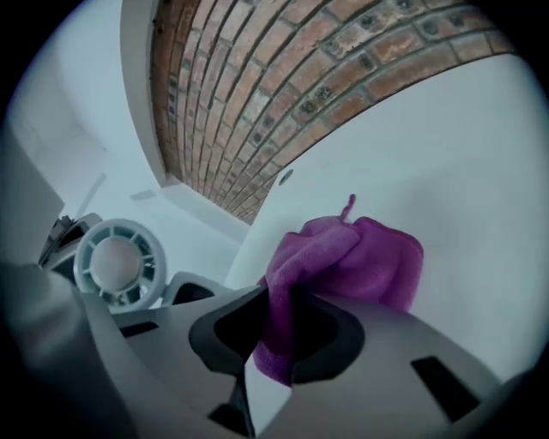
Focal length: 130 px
depth excess of the surface at (x=169, y=169) over the surface at (x=336, y=136) ... 0.59m
more remote of the surface at (x=340, y=259) and the surface at (x=320, y=147) ... The surface at (x=320, y=147)
Euclidean the purple cloth near (x=352, y=256)–the surface at (x=320, y=147) ... 0.31m
